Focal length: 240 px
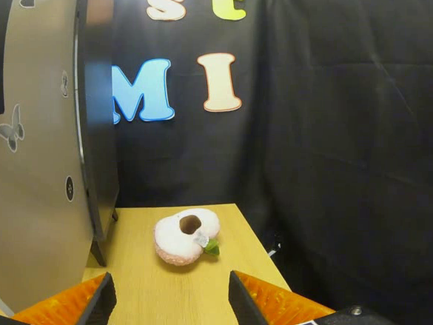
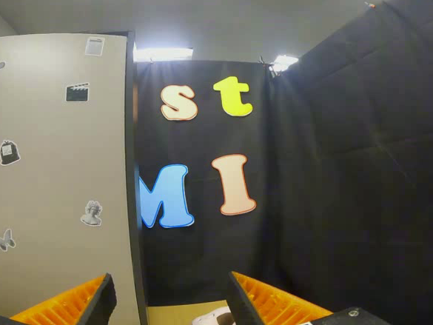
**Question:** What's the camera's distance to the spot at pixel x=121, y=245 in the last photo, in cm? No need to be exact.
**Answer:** 35 cm.

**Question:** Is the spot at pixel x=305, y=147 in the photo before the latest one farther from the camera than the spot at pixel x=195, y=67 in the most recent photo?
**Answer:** No.

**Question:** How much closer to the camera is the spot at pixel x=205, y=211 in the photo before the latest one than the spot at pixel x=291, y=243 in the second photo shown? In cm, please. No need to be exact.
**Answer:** 26 cm.

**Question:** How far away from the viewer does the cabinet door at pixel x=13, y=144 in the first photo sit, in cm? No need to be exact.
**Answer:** 15 cm.

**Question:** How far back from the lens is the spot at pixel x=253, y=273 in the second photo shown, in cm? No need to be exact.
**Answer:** 84 cm.

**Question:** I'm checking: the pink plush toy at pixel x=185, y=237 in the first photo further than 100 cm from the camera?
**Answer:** No.

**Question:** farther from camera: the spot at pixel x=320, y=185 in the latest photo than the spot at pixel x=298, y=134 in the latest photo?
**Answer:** No.

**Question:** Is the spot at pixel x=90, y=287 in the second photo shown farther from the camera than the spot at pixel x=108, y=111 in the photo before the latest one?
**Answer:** No.

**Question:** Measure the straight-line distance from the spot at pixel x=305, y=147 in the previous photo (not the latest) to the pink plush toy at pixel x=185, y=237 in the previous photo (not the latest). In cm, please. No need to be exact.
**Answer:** 52 cm.

